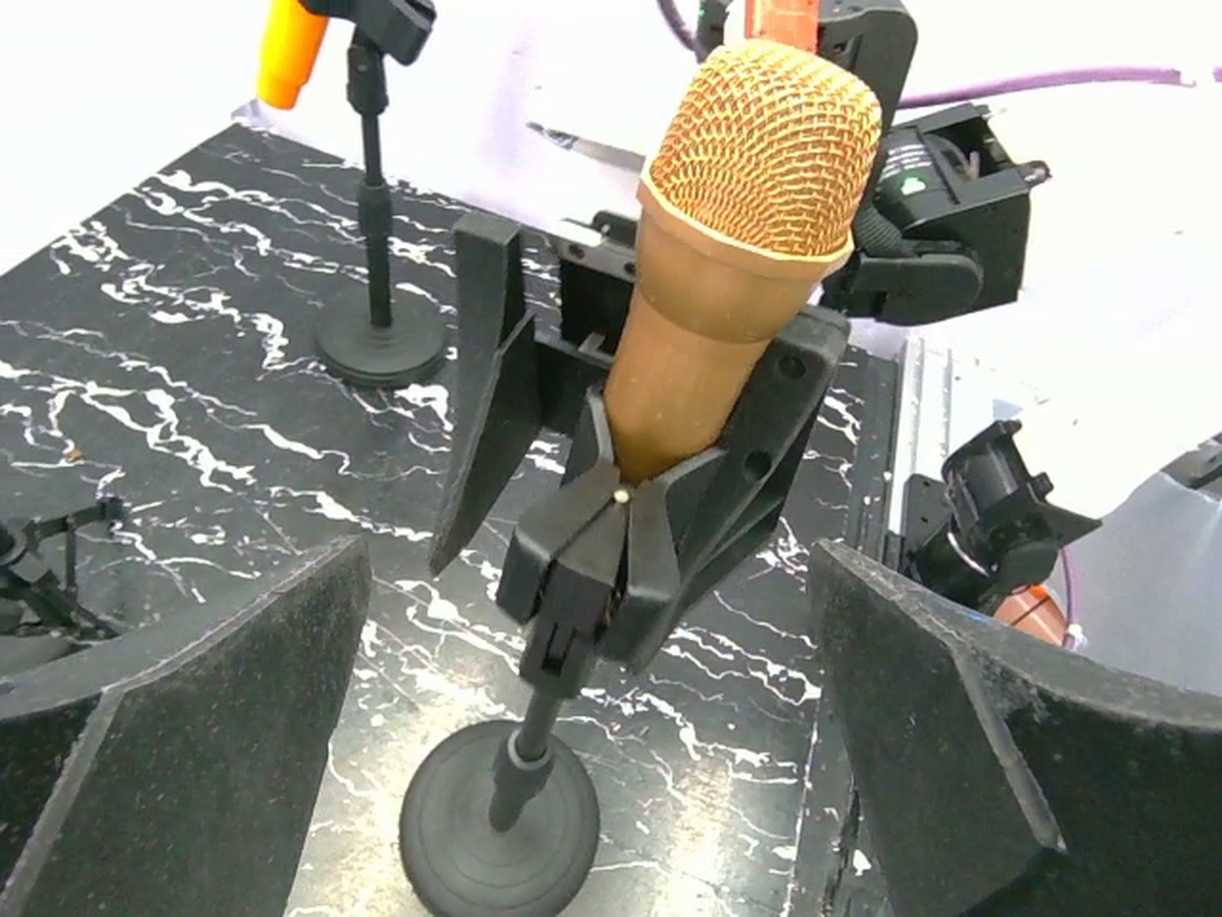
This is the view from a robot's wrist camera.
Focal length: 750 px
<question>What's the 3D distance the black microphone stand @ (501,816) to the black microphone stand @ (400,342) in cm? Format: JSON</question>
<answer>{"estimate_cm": 37.3}</answer>
